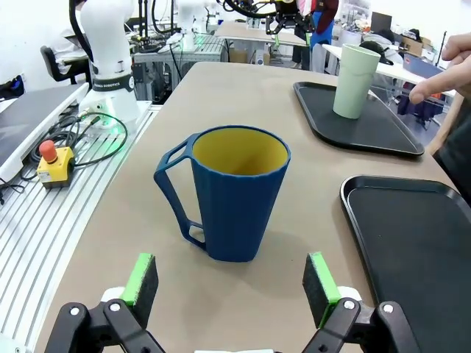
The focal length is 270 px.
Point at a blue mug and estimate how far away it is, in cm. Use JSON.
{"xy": [239, 162], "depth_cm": 25.2}
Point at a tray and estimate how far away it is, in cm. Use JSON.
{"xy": [411, 224], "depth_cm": 31.0}
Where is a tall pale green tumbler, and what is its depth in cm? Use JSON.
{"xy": [358, 62], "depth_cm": 47.1}
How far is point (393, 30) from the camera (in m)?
3.415
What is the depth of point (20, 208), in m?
0.461
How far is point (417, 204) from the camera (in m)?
0.343
